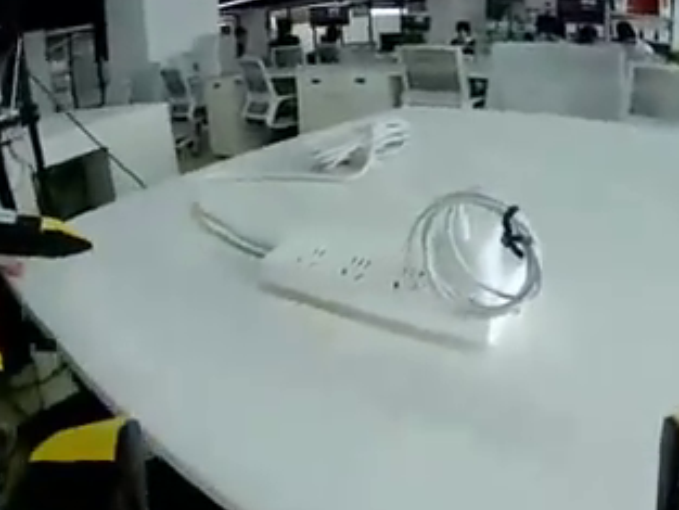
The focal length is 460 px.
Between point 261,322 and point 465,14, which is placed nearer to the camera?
point 261,322

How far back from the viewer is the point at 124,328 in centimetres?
35.1

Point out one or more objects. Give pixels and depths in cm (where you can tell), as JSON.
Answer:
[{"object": "power strip", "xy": [361, 285], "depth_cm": 36.0}, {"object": "cable coil", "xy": [469, 252]}]

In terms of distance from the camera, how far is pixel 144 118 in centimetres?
206.3

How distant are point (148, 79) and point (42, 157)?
338.0 centimetres

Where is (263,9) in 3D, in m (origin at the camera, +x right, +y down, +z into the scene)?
(-1.014, -2.969, 5.002)

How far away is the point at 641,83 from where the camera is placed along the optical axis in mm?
1854

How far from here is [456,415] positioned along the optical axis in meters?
0.239

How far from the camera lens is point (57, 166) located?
182.9 centimetres

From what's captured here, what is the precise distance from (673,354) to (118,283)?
18.99 inches

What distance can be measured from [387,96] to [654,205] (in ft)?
8.425

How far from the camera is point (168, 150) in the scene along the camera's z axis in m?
2.221

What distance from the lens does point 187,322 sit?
1.159ft

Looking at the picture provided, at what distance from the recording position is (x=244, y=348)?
1.039 feet

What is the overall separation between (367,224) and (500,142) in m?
0.436

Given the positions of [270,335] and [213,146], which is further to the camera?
[213,146]

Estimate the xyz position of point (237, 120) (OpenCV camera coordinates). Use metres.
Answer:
(-0.910, -1.154, 3.814)

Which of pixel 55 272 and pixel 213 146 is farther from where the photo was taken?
pixel 213 146
